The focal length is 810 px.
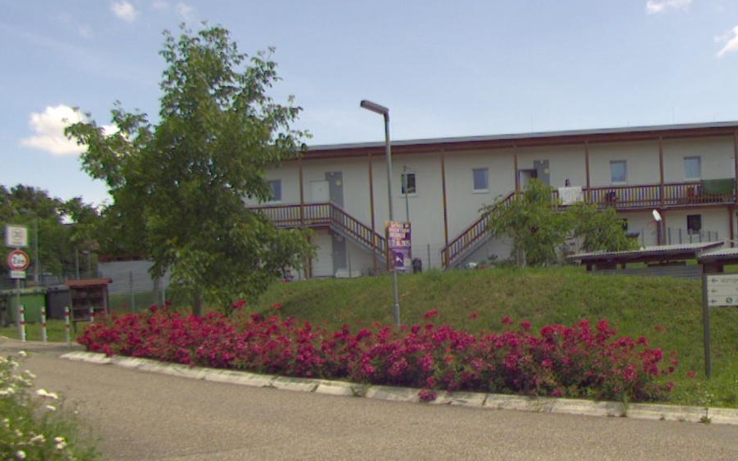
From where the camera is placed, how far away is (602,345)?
37.6 ft

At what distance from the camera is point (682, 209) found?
4044 centimetres

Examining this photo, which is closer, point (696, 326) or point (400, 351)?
point (400, 351)

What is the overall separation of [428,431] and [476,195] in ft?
110

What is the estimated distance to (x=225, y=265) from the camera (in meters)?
21.3

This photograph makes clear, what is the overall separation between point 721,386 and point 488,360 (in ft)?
10.9

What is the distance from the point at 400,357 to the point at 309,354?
1821 millimetres

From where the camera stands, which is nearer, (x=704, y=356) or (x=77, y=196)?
(x=704, y=356)

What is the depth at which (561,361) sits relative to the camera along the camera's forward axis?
11.1 metres

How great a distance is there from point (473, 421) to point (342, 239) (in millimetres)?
33276

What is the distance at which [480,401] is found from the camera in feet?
36.7

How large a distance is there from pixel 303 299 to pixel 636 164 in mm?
26085

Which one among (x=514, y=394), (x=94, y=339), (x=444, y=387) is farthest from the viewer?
(x=94, y=339)

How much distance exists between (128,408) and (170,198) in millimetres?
10166

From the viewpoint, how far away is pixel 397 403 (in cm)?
1112

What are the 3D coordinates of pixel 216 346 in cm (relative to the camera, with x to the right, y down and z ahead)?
(-277, 205, 1493)

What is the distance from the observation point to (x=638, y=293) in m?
15.1

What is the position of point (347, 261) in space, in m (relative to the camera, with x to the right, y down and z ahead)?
(-1.05, 1.61, 42.36)

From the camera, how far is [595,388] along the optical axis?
1063 centimetres

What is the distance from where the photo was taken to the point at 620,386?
10.4m

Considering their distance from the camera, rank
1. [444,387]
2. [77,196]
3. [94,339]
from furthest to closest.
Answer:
1. [77,196]
2. [94,339]
3. [444,387]

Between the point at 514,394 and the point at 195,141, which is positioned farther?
the point at 195,141

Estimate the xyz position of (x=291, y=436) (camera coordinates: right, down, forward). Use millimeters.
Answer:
(-805, 2070, 8351)
